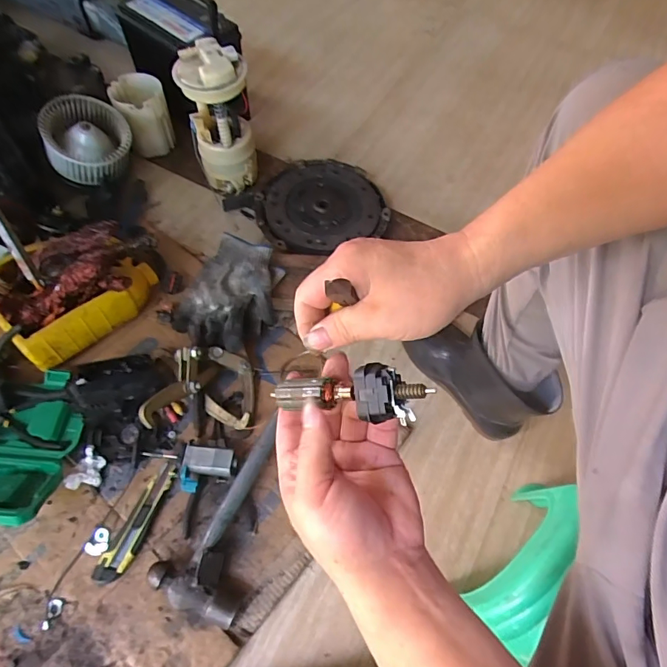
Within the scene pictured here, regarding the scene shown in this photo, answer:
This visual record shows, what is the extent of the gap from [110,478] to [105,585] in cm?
13.8

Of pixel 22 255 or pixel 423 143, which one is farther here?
pixel 423 143

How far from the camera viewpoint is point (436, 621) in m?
0.251

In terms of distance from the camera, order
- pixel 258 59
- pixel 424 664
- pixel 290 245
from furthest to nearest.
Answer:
1. pixel 258 59
2. pixel 290 245
3. pixel 424 664

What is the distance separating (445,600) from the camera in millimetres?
262

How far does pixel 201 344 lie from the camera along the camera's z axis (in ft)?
2.328

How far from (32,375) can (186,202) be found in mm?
430

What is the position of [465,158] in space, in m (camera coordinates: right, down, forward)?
(0.287, -0.379, 1.000)

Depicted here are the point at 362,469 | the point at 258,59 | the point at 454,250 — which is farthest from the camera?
the point at 258,59

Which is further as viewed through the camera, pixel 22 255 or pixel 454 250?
pixel 22 255

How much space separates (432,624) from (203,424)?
51.7 cm

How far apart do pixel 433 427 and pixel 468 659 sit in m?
0.497

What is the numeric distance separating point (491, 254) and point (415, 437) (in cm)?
48.7

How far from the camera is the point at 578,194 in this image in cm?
27.2

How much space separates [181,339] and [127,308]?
0.318 ft

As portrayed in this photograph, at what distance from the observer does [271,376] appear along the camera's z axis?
0.746 metres

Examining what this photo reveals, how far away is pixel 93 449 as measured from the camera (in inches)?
26.08

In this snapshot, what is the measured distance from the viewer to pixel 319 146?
1.062 m

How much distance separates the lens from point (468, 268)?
10.94 inches

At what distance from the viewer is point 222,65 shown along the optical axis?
2.523 feet

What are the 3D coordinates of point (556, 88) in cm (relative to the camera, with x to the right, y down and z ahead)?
(53.6, -58.9, 110.9)

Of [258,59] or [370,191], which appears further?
[258,59]

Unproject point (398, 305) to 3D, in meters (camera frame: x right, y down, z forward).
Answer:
(0.039, -0.017, 0.275)
